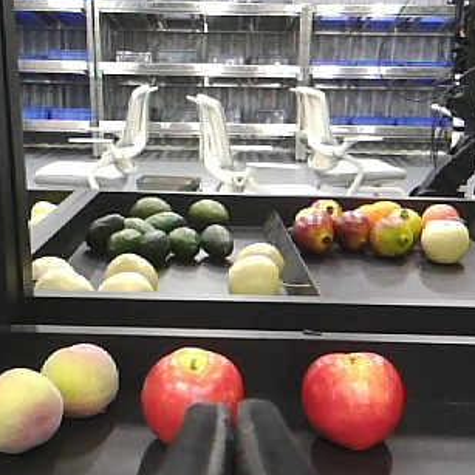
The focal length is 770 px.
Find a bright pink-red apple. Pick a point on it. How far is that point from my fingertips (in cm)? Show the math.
Where the fingertips would meet: pixel (230, 457), depth: about 12.0 cm
Bright pink-red apple: pixel (351, 390), depth: about 70.0 cm
Forward = object depth - fingertip depth = 70.0 - 12.0 = 58.0 cm
Right of the fingertips: about 11.2 cm
Down from the fingertips: about 8.4 cm
Total distance = sqrt(forward^2 + right^2 + down^2) = sqrt(58.0^2 + 11.2^2 + 8.4^2) = 59.7 cm
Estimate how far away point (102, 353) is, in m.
0.791
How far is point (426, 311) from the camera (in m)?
0.922
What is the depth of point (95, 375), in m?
0.764
